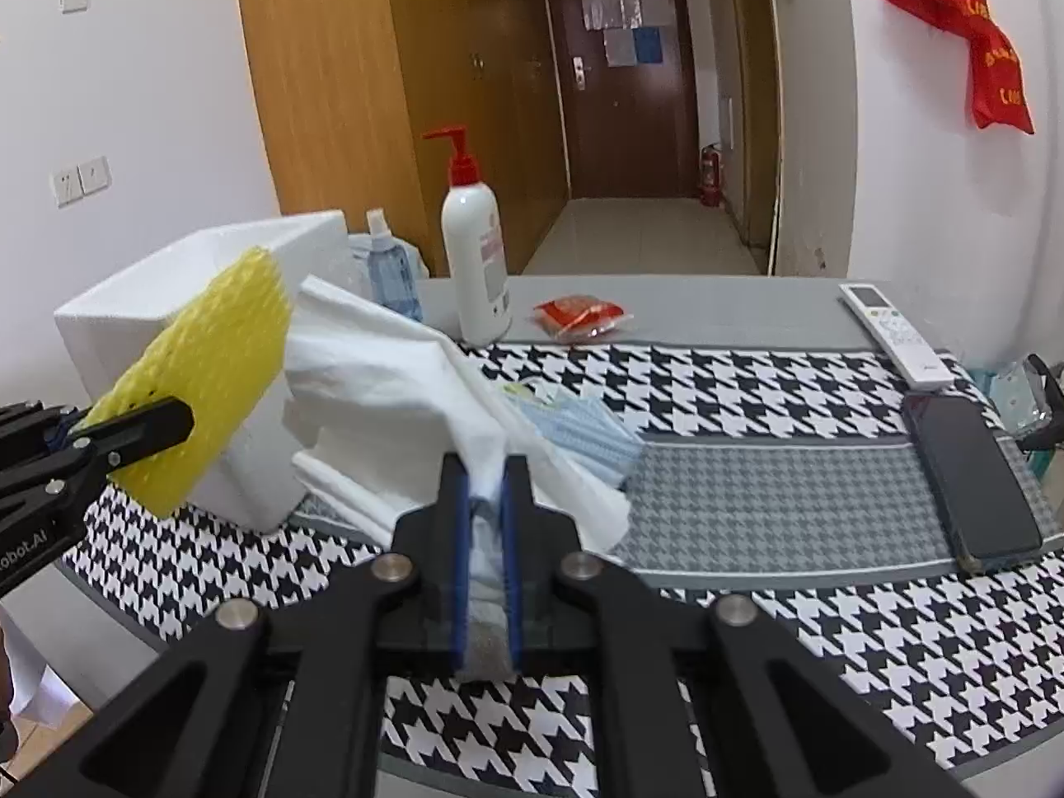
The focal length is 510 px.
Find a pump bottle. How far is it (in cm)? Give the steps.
Position in the image: (477, 264)
Edges: (453, 127), (491, 343)
Size in pixels = sqrt((491 - 453)^2 + (343 - 127)^2) = 219 px
Actual size: about 19.5 cm
Distance from the camera = focal length * actual size / size in pixels = 510 * 19.5 / 219 = 45.4 cm
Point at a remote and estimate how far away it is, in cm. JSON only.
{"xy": [894, 333], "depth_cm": 33.7}
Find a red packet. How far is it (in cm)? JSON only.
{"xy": [582, 317], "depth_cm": 43.7}
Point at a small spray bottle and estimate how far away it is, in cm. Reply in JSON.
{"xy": [392, 270], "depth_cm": 49.7}
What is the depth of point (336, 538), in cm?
28.2
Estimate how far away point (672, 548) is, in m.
0.240
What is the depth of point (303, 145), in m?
1.545
